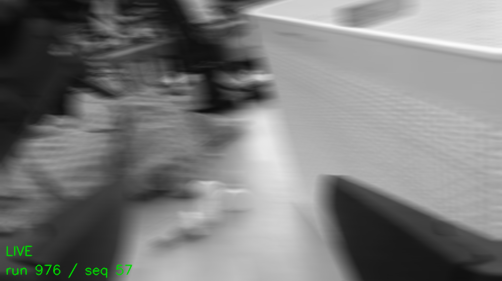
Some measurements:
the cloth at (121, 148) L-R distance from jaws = Left 0.118 meters.
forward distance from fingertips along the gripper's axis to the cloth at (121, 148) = 0.370 meters.
